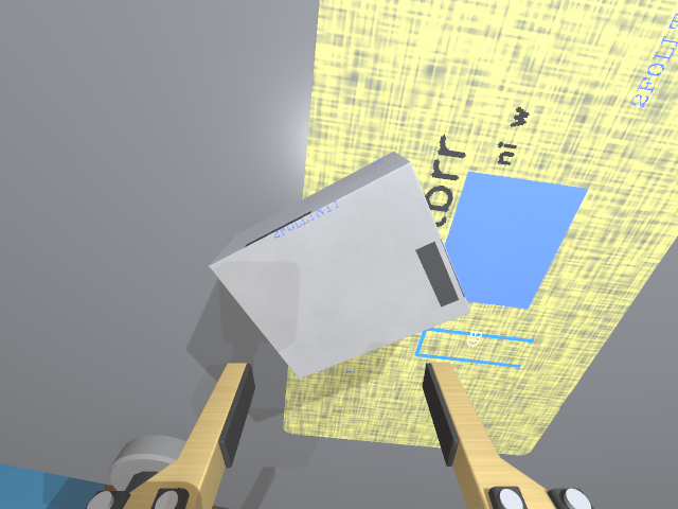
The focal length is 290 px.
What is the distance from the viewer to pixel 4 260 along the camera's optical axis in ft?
0.662

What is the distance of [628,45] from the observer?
147 millimetres

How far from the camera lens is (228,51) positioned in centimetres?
14.9

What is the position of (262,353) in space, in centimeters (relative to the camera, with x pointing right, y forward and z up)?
(-6.3, 23.6, -8.1)

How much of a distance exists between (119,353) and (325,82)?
25.9cm

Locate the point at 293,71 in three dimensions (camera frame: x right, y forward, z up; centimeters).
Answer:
(-2.4, 15.3, 9.7)

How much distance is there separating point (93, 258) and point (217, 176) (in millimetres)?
111

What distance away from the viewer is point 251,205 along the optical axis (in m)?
0.184

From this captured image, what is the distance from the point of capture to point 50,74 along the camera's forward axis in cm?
15.4

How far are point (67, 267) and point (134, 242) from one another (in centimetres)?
5.7

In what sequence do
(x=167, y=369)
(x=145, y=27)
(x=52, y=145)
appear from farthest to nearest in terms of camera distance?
1. (x=167, y=369)
2. (x=52, y=145)
3. (x=145, y=27)

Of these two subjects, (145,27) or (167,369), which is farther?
(167,369)

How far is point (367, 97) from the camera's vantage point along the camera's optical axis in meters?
0.158

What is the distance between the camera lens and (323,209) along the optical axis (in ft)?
0.444

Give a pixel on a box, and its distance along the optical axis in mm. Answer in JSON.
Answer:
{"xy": [344, 269], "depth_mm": 149}

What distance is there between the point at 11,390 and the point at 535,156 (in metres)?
0.452

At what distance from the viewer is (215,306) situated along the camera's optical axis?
8.55 inches

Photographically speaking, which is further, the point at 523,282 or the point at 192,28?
the point at 523,282
